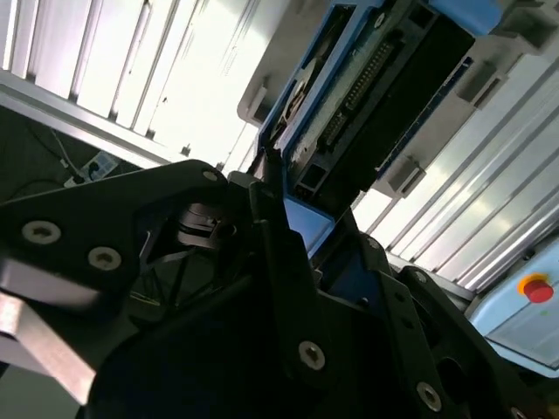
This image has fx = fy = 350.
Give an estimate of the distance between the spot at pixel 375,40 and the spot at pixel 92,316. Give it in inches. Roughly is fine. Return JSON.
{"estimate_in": 4}
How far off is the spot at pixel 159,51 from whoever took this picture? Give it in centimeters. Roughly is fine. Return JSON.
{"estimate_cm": 32}
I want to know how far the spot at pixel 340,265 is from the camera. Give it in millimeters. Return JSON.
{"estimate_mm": 124}
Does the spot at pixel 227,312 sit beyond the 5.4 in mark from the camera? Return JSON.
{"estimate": false}
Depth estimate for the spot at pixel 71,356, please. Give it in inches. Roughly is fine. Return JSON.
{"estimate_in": 2}
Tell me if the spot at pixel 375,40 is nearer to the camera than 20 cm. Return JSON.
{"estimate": true}
